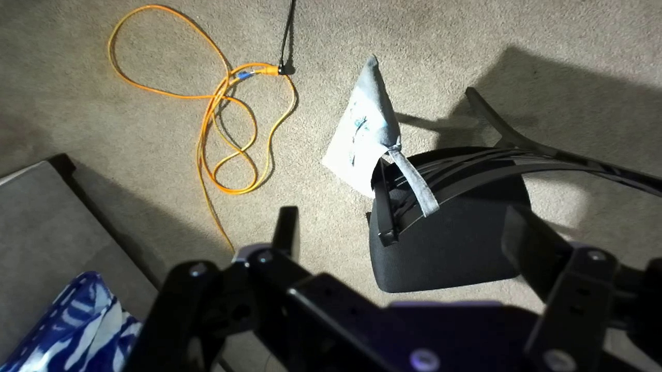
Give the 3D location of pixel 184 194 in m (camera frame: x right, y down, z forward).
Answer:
(-0.566, 0.028, 1.443)

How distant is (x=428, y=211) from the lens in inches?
23.05

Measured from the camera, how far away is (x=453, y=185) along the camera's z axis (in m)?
0.619

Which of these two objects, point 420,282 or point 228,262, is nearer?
point 420,282

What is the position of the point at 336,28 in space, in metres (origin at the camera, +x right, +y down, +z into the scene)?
(0.011, -0.498, 1.194)

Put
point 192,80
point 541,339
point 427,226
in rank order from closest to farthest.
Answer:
1. point 541,339
2. point 427,226
3. point 192,80

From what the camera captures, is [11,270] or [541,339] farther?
[11,270]

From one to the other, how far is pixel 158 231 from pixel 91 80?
0.597 m

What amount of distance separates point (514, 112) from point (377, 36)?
519 mm

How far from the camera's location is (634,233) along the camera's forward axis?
145.8cm

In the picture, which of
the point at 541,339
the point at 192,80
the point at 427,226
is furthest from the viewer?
the point at 192,80

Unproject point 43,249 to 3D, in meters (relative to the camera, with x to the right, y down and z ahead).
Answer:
(-0.897, 0.194, 1.175)

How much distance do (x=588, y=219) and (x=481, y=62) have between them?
2.480ft

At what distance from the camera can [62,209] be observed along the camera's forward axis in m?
1.329

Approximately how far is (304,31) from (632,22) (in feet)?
3.279

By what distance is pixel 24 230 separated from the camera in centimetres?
115.4

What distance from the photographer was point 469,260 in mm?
1027

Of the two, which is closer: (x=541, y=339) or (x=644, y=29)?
(x=541, y=339)

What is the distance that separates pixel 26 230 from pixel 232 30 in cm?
88.3

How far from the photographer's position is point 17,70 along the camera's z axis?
1.284m

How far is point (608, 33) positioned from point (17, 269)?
6.132 feet

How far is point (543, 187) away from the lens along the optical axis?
1.391 m

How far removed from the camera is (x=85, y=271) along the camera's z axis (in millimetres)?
1270
